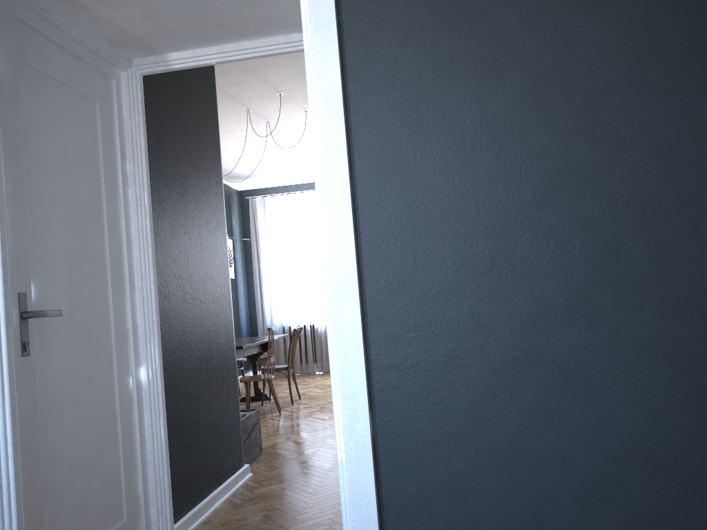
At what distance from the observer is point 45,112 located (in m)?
2.25

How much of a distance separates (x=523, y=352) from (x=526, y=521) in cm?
43

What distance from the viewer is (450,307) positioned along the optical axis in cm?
161

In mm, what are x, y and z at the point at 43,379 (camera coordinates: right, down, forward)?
(-1068, 360, 2107)

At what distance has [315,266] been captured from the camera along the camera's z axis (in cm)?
929

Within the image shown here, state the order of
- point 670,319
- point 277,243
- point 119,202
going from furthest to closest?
point 277,243 > point 119,202 > point 670,319

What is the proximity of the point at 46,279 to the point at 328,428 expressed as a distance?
11.0ft

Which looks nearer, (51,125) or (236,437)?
(51,125)

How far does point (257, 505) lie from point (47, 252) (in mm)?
1816

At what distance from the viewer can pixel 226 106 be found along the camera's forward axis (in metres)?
5.84

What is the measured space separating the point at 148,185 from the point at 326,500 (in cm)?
186

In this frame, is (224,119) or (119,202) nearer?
(119,202)

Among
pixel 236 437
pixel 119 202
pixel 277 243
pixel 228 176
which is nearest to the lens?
pixel 119 202

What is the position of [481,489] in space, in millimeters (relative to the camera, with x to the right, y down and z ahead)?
(332, 557, 1588)

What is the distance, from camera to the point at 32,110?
218 centimetres

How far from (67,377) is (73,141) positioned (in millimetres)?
917

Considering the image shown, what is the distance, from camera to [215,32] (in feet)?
8.46

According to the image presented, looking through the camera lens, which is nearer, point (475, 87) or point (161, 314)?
point (475, 87)

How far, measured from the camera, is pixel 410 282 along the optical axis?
163cm

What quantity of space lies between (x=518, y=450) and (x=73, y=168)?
1.93 meters

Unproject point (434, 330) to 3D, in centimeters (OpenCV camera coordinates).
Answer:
(21, 15, 162)

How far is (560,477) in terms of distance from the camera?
1.56 m

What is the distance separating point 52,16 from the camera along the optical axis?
2.24m
